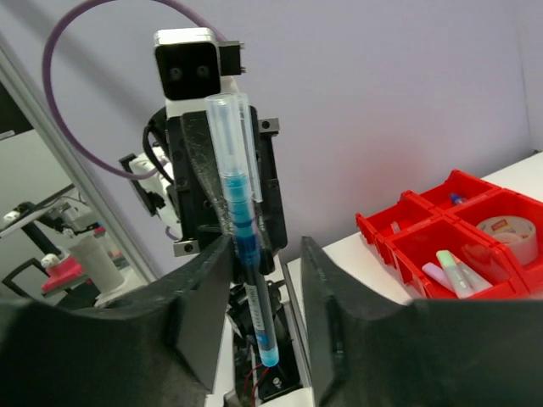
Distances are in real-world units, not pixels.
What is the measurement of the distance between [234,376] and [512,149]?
850 mm

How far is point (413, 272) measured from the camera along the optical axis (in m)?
0.50

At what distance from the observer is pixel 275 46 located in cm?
68.9

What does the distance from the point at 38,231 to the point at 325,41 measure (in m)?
1.24

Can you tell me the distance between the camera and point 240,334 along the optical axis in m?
0.52

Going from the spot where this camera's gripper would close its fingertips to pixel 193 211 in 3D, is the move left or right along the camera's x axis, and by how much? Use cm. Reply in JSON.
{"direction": "left", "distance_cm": 5.3}

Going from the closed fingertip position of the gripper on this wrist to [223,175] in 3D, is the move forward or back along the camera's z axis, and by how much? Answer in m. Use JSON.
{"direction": "back", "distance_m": 0.021}

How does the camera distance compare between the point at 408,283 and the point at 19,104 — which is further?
the point at 19,104

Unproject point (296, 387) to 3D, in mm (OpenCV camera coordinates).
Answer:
(26, 277, 490)

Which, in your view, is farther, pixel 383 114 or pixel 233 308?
pixel 383 114

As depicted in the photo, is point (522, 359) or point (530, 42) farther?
point (530, 42)

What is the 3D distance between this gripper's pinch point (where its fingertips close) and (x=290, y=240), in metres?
0.70

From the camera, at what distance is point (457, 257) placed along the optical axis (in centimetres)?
58.3

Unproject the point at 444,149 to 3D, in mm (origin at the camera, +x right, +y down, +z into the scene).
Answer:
(409, -128, 821)

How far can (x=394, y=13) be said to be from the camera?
701 millimetres

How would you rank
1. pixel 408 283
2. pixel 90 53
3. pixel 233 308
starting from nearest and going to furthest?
pixel 233 308, pixel 408 283, pixel 90 53

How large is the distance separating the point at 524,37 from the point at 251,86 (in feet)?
2.05

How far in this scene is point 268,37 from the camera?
68.1cm

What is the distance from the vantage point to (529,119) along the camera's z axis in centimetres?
82.6

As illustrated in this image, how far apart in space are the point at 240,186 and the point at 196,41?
136 mm

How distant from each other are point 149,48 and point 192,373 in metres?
0.71

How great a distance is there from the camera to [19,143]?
1798 millimetres

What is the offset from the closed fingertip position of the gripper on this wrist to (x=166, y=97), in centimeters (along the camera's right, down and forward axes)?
(-7.4, -9.3, 8.7)

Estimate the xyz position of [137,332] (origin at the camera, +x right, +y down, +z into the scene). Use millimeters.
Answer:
(-22, 21, 52)

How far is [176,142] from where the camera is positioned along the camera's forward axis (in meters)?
0.22

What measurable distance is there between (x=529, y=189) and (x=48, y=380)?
852mm

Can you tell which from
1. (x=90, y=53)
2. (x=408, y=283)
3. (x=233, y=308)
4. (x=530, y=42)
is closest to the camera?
(x=233, y=308)
